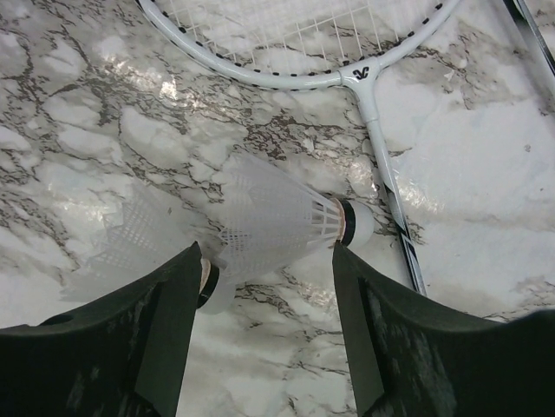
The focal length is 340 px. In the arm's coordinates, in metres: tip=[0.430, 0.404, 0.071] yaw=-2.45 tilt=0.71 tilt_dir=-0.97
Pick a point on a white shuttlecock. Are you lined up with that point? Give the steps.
White shuttlecock: at (278, 221)
Spot straight below the gripper: (263, 232)
Offset right in the picture ≈ 0.009 m
Offset up in the picture ≈ 0.007 m
Picture right, in the arm's axes = (cos(yaw), sin(yaw)) = (cos(-2.45), sin(-2.45)) = (-0.770, -0.638)
Picture up, in the arm's axes = (-sin(yaw), cos(yaw)) = (0.638, -0.770)
Move = offset right × picture right + offset up × picture up = 0.009 × (-0.770, -0.638) + 0.007 × (0.638, -0.770) = (-0.002, -0.011) m
Goal = tip + move = (0.430, 0.404) + (-0.002, -0.011) = (0.428, 0.393) m
Distance to move = √((-0.002)² + (-0.011)²) = 0.011 m
Lined up (within 0.02 m)? 0.011 < 0.02, so yes
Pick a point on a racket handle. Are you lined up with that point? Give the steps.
Racket handle: at (375, 129)
Spot straight below the gripper: (263, 232)
Offset right in the picture ≈ 0.061 m
Offset up in the picture ≈ 0.056 m
Picture right, in the arm's axes = (cos(yaw), sin(yaw)) = (cos(-2.45), sin(-2.45)) = (-0.770, -0.638)
Picture up, in the arm's axes = (-sin(yaw), cos(yaw)) = (0.638, -0.770)
Move = offset right × picture right + offset up × picture up = 0.061 × (-0.770, -0.638) + 0.056 × (0.638, -0.770) = (-0.011, -0.082) m
Goal = tip + move = (0.430, 0.404) + (-0.011, -0.082) = (0.419, 0.322) m
Distance to move = √((-0.011)² + (-0.082)²) = 0.083 m
Lined up (within 0.02 m)? 0.083 ≥ 0.02, so no
